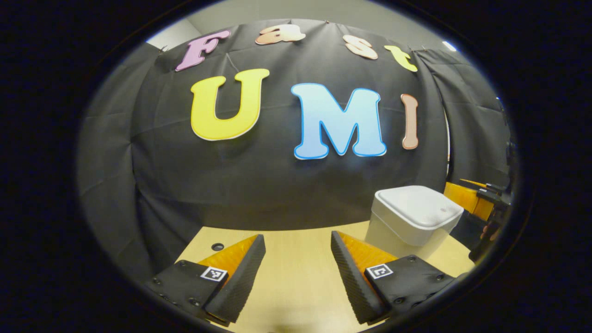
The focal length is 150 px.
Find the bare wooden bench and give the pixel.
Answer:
[296, 286]

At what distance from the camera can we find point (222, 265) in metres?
0.076

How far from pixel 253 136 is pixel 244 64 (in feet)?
1.164

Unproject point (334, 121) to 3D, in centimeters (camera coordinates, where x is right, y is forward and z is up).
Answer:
(14.2, 50.8, 20.5)

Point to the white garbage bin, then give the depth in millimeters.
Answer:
(412,220), 201 millimeters

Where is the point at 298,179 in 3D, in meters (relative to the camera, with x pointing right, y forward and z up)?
(0.010, 0.553, -0.037)

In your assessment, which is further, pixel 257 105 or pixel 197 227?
pixel 197 227

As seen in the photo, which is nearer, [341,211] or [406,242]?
[406,242]

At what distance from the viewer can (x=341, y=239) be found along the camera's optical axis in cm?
12.0

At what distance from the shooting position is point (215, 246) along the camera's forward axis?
0.469 metres

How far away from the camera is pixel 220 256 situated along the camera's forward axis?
0.087 m

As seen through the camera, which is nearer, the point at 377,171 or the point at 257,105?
the point at 257,105

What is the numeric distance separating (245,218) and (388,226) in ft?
1.759

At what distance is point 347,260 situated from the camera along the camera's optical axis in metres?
0.084

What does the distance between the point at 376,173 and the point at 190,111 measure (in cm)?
84.5

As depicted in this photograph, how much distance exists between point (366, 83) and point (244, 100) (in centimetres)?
51.1

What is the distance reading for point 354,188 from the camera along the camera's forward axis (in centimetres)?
58.3

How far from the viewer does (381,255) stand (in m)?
0.081

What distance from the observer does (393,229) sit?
0.810 ft
